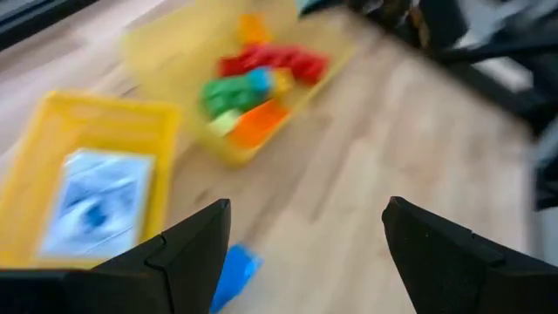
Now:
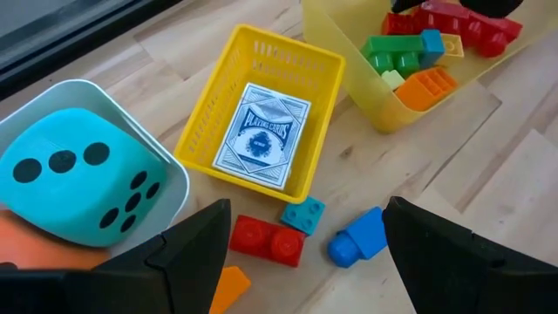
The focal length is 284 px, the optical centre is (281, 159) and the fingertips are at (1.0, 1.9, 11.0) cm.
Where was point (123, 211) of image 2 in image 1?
out of view
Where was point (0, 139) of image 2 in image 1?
out of view
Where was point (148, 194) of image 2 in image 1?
out of view
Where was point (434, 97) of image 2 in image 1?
[263, 131]
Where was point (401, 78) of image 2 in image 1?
[238, 116]
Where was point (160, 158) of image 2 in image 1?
out of view
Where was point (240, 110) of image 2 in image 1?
[63, 186]
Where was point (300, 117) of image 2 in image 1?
[143, 174]
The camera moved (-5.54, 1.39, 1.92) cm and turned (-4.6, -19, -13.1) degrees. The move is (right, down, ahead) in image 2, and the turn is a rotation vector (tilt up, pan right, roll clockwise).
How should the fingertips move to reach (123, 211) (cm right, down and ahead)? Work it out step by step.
Same point in image 1: out of view, so can't triangulate
Depth ≈ 21.5 cm
Right of the camera ≈ -12.1 cm
Down from the camera ≈ 4.0 cm
Offset = (right, down, depth) − fingertips = (-12.1, 4.0, 21.5) − (1.0, 1.9, 11.0) = (-13.1, 2.1, 10.5) cm
If I closed now, would that point be between the fingertips? no
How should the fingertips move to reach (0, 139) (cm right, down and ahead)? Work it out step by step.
Same point in image 1: out of view, so can't triangulate
Depth ≈ 19.9 cm
Right of the camera ≈ -20.0 cm
Down from the camera ≈ -1.4 cm
Offset = (right, down, depth) − fingertips = (-20.0, -1.4, 19.9) − (1.0, 1.9, 11.0) = (-21.0, -3.3, 8.9) cm
If I closed now, would that point be between the fingertips? no
